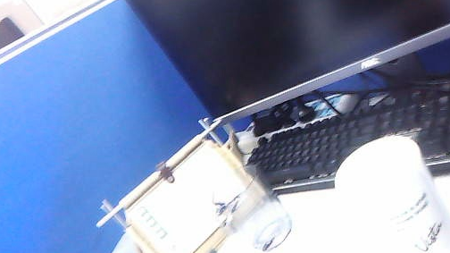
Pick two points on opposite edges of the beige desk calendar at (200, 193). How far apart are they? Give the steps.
True size ≈ 20.9 cm
Opposite edges: (141, 252), (238, 158)
Size in pixels = sqrt((238 - 141)^2 + (252 - 158)^2) = 135 px
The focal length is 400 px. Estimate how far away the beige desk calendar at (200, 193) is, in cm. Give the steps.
Distance = focal length * true size / size in pixels = 400 * 20.9 / 135 = 61.9 cm
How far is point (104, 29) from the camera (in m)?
0.888
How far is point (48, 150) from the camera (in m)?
0.760
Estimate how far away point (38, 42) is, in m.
0.789
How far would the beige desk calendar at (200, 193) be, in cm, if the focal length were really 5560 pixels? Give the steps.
Distance = focal length * true size / size in pixels = 5560 * 20.9 / 135 = 860.8 cm
